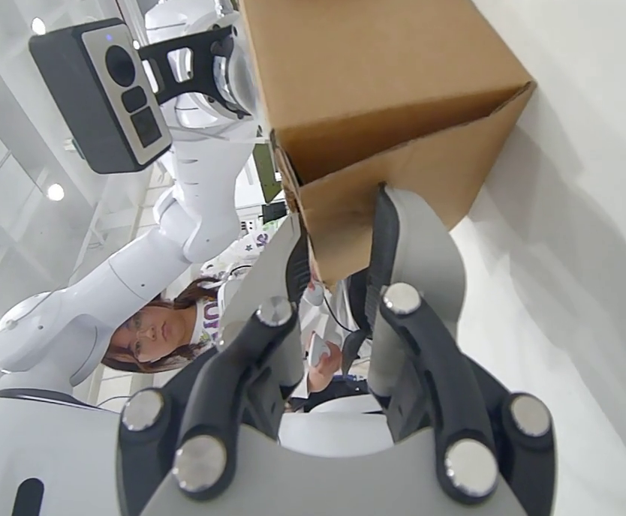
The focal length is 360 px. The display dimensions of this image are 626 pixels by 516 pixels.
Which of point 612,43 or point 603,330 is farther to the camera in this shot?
point 603,330

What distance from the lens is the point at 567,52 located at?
0.254 ft

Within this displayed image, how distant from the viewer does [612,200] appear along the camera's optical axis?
7.7cm

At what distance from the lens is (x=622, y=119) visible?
6.7 cm

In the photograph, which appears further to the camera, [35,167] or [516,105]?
[35,167]

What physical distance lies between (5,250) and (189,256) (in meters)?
5.050

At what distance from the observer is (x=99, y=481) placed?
16.05 inches

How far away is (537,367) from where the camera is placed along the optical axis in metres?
0.135

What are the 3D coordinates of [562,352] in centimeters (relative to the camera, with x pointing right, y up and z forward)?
(8.5, -3.3, 11.6)

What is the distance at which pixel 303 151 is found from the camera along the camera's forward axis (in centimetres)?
10.5

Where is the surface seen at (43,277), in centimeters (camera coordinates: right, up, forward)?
(-322.2, -22.2, 458.3)

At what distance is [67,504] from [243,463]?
44.6cm

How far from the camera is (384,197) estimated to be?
0.109 meters

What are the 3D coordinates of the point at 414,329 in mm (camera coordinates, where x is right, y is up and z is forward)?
(22, -15, 78)

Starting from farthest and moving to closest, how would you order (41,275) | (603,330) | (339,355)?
(41,275), (339,355), (603,330)

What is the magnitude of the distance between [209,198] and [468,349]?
38.2 centimetres

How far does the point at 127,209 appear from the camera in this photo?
572.4 cm

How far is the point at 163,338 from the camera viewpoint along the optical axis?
3.187 feet

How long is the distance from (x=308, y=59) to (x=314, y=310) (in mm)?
871

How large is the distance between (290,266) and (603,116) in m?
0.090

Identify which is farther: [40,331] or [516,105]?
[40,331]

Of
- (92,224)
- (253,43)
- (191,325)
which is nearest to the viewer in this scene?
(253,43)

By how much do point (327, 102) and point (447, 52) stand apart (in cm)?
4.3
